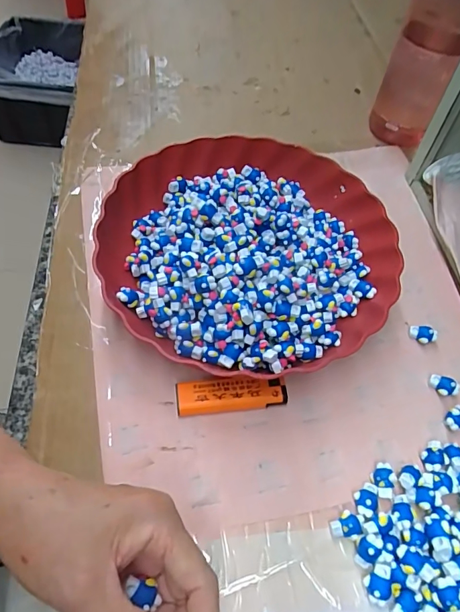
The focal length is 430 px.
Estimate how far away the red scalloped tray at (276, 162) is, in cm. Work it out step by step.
Endpoints: (92, 260), (404, 260)
True size ≈ 26.8 cm
Apparent size = 404 - 92 = 312 px
Distance from the camera = focal length · true size / apparent size = 430 · 26.8 / 312 = 36.9 cm
